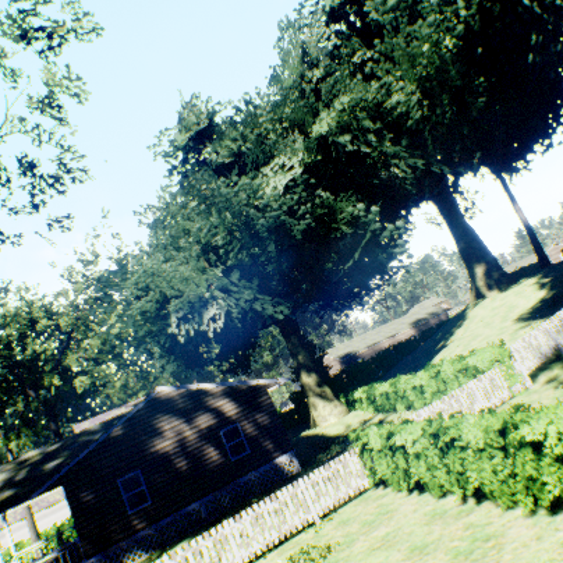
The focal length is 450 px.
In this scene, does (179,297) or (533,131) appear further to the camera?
(533,131)

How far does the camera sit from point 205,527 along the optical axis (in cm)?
2001

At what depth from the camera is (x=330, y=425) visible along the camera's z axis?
31.2 m

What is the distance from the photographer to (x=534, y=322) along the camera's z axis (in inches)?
950

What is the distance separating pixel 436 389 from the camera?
2202cm

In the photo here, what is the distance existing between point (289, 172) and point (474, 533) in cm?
2211

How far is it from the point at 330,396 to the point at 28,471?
774 inches

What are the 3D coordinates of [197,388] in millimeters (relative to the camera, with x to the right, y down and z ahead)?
(-4183, 5344, 22589)

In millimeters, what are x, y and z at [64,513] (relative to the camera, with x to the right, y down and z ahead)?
(-24731, 26604, 52464)

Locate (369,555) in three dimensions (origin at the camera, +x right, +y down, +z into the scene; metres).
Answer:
(1.97, 6.05, 9.79)

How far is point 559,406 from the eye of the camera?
7.49 m

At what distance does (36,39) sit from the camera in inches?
558

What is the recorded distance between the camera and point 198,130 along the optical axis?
31187 millimetres

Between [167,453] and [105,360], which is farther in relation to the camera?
[105,360]

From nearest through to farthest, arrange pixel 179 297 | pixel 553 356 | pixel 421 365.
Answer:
1. pixel 553 356
2. pixel 179 297
3. pixel 421 365

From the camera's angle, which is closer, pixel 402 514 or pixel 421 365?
pixel 402 514

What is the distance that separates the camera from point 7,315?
3976cm

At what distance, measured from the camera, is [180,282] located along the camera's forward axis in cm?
2772

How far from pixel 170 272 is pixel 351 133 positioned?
15.1 m

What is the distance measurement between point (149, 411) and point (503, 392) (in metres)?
16.0

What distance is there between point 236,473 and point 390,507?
11.9 meters

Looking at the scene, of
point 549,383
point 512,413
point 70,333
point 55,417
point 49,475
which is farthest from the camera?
point 70,333

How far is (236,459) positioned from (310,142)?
1797cm
